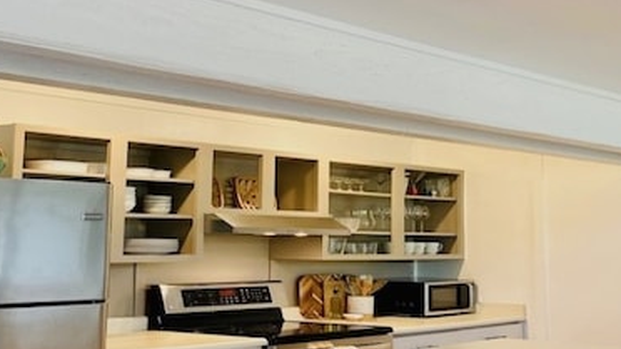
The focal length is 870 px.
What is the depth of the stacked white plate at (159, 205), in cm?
478.5
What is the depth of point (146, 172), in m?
4.703
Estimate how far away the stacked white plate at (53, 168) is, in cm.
427.0
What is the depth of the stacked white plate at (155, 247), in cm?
471.5
